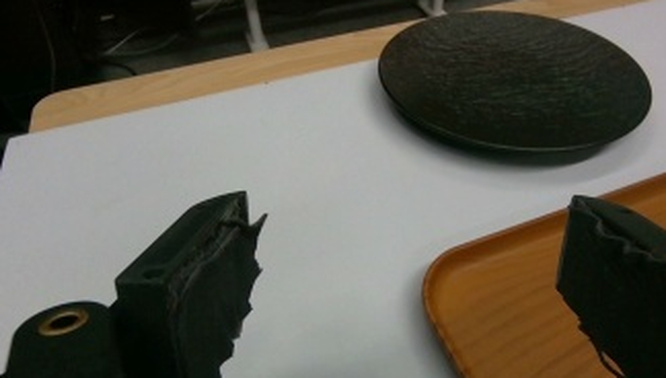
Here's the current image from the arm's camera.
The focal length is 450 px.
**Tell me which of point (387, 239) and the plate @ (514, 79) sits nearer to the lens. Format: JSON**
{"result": "point (387, 239)"}

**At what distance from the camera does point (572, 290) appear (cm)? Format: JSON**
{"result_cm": 9}

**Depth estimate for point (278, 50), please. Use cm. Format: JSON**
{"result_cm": 48}

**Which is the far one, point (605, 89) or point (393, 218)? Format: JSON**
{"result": "point (605, 89)"}

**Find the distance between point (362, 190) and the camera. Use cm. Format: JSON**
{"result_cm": 30}

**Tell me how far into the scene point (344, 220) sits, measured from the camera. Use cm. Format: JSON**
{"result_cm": 28}

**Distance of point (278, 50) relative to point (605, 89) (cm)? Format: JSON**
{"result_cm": 31}

